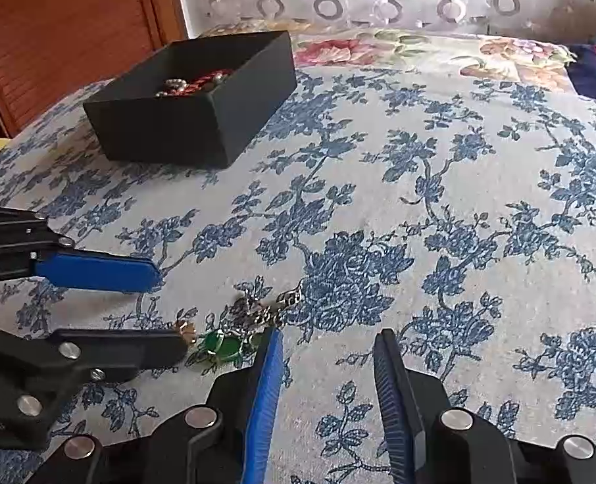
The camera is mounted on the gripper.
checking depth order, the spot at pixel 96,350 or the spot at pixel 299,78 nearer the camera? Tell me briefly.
It looks like the spot at pixel 96,350 is nearer.
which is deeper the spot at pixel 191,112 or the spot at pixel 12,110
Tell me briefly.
It would be the spot at pixel 12,110.
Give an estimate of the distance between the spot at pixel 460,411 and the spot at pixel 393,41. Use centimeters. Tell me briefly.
Close to 134.6 cm.
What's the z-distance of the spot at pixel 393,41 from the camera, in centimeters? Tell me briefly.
Maybe 119.6 cm.
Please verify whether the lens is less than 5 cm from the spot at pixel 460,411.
no
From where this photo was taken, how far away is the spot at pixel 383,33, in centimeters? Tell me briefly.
124.1 cm from the camera.
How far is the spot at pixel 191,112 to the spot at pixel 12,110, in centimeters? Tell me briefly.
Looks like 94.4 cm.
